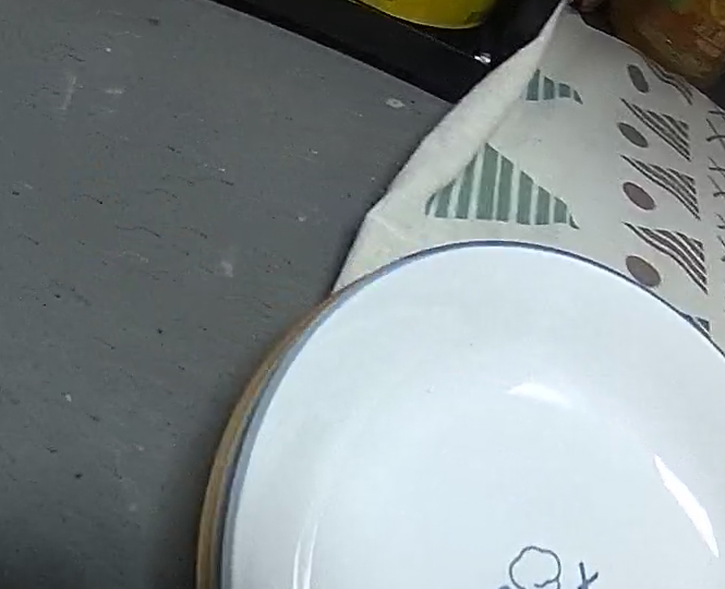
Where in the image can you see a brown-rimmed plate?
(219, 529)

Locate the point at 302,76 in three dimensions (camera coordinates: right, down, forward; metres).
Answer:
(-0.021, -0.086, 0.313)

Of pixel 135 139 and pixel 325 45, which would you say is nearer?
pixel 135 139

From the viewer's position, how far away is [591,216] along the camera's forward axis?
0.333 metres

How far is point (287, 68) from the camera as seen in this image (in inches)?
12.31

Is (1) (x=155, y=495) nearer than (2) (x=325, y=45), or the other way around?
(1) (x=155, y=495)

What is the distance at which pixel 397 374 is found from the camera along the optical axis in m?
0.211

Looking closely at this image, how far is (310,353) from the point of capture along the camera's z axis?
18.9 centimetres

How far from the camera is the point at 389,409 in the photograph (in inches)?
8.22

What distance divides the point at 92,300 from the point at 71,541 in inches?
2.83

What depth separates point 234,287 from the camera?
9.76 inches

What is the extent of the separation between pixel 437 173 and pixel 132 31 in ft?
0.418

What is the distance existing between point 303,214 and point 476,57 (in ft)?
0.363

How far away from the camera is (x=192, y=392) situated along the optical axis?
223mm

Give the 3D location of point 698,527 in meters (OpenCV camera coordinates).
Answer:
(0.109, 0.068, 0.236)

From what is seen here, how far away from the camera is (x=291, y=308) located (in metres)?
0.252

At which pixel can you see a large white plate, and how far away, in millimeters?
[529,482], 223 millimeters

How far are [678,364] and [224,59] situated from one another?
19.6cm

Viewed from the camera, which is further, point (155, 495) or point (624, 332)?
point (624, 332)
